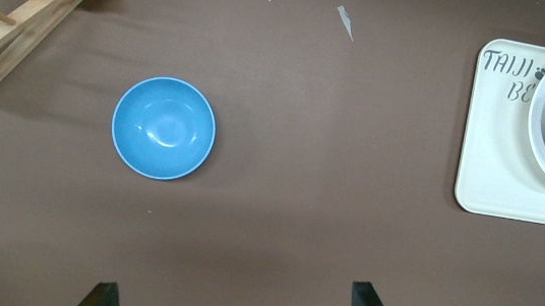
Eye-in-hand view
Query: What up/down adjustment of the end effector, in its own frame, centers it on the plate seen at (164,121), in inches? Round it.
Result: 2 up
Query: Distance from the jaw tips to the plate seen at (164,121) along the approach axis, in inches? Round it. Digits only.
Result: 15
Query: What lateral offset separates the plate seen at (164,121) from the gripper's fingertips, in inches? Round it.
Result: 5 left
